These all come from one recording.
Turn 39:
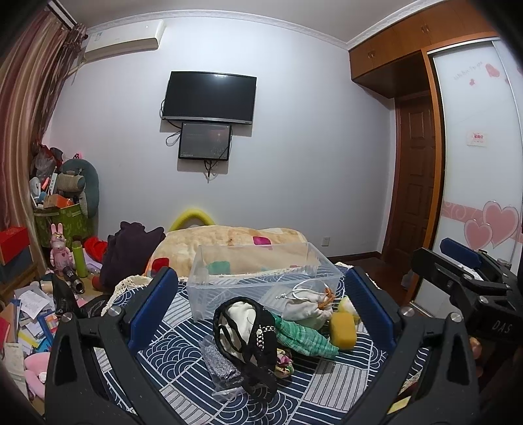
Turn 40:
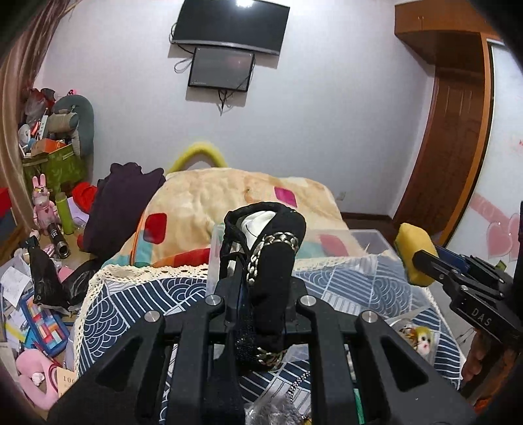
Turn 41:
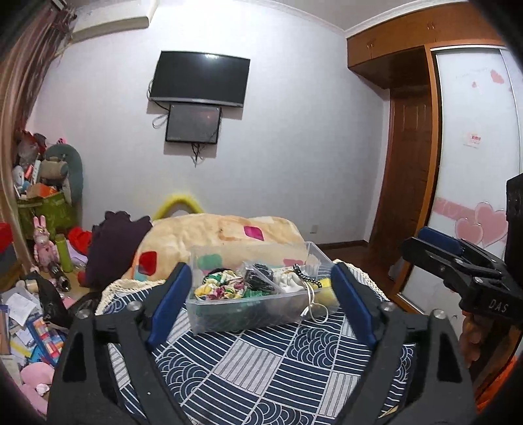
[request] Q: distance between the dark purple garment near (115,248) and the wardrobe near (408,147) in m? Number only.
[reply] 2.55
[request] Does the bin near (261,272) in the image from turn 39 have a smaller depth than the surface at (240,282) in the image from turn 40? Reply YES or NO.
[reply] NO
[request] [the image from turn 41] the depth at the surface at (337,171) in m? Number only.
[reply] 1.92
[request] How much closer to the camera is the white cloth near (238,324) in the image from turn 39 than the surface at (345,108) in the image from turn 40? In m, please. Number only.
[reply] 1.17
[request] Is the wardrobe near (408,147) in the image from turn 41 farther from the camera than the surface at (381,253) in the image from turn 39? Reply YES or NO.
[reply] NO
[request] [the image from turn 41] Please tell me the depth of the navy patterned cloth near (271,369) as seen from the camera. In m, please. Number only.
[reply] 0.21
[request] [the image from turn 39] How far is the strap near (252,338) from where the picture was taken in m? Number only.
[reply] 0.18
